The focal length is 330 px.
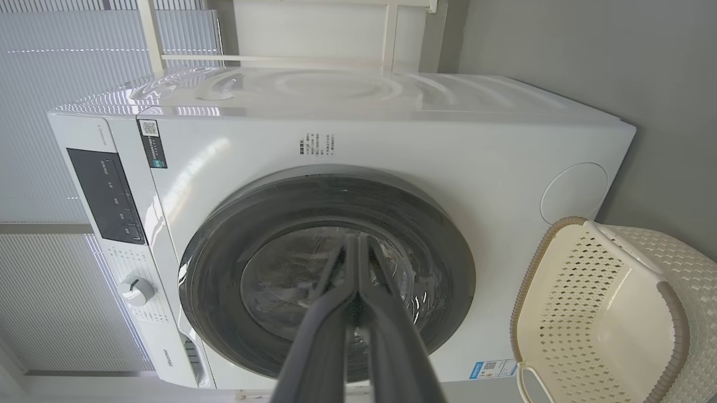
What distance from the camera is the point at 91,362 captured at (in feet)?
6.461

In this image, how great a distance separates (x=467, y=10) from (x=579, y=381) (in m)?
1.094

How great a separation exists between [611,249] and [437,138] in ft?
0.804

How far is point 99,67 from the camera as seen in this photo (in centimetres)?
129.7

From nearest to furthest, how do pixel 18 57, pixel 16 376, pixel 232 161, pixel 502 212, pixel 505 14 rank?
1. pixel 232 161
2. pixel 502 212
3. pixel 505 14
4. pixel 18 57
5. pixel 16 376

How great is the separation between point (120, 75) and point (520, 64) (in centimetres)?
148.9

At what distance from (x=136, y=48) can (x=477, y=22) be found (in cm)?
129.8

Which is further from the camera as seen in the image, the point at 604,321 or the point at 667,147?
the point at 604,321

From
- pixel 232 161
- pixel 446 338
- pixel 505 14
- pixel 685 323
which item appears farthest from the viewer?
pixel 505 14

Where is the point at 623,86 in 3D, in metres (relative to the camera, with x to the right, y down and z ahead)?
(0.421, -0.183, 0.520)

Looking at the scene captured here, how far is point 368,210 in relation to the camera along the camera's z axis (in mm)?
459

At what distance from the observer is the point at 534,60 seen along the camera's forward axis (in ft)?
2.444

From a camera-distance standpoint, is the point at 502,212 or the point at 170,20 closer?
the point at 502,212

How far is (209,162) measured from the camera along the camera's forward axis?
0.437 m

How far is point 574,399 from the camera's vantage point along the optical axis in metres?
0.478

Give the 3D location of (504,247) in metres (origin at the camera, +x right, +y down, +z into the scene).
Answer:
(0.246, 0.078, 0.548)

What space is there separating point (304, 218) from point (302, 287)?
0.172m

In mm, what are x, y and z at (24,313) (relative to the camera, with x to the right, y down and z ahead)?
(-2015, 671, 1751)

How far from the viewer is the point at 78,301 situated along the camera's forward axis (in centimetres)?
175.0

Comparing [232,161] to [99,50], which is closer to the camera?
[232,161]

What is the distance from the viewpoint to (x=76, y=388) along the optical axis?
1.917 m

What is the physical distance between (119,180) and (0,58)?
1.510 meters

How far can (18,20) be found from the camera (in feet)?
3.893
